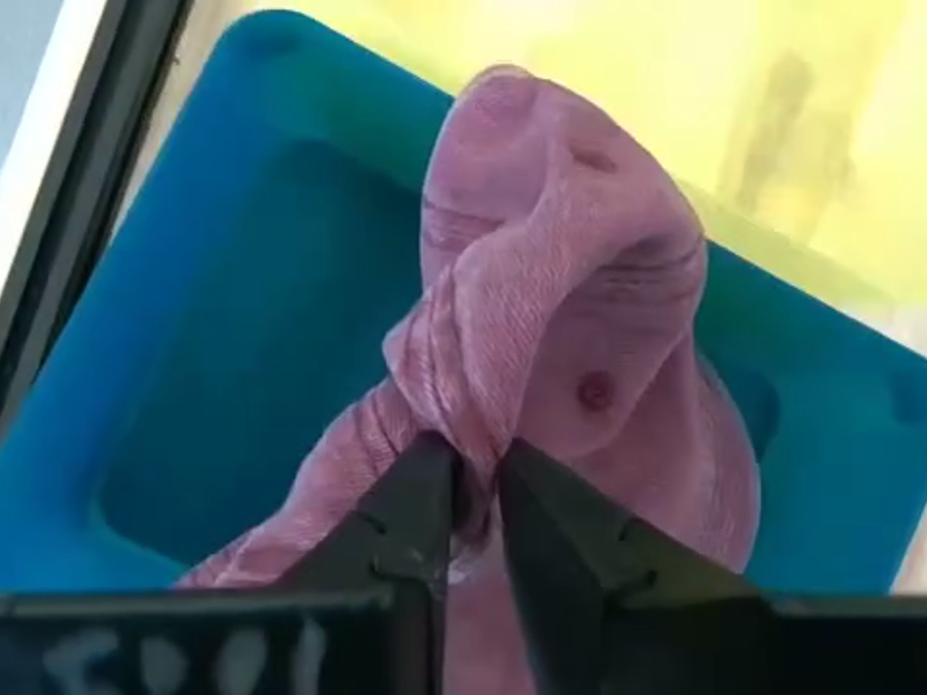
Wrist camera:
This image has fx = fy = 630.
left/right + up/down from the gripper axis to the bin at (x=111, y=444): Left by 12.2 cm, down by 5.1 cm.
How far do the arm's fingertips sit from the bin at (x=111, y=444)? About 16.6 cm.
